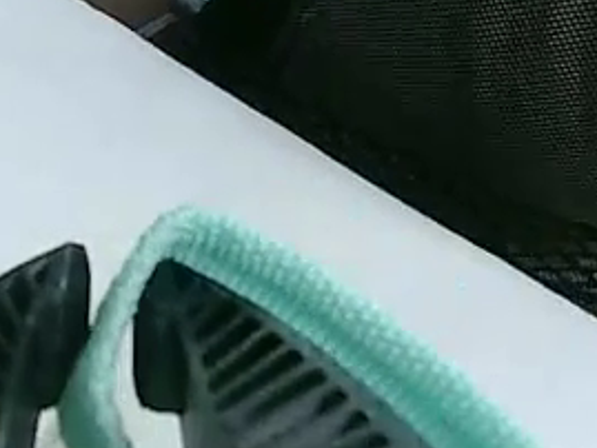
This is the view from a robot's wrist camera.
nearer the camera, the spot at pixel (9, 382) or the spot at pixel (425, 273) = spot at pixel (9, 382)
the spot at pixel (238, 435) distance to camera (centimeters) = 10.1
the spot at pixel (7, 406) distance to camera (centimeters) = 10.3
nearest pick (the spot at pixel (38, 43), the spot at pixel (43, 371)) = spot at pixel (43, 371)
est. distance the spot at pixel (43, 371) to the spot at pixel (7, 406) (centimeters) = 1.5
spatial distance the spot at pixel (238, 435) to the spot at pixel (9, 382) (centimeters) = 2.5
